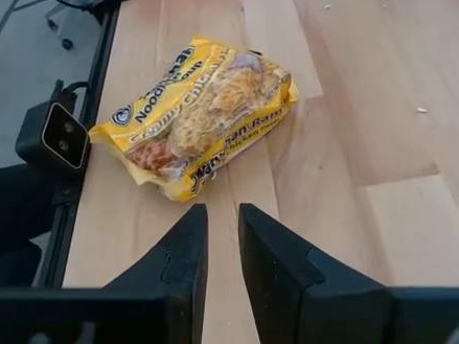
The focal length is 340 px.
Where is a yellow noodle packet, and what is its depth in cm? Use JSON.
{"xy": [223, 96], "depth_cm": 22.2}
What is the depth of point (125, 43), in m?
0.373
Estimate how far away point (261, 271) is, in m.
0.082
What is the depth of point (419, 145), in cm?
20.3
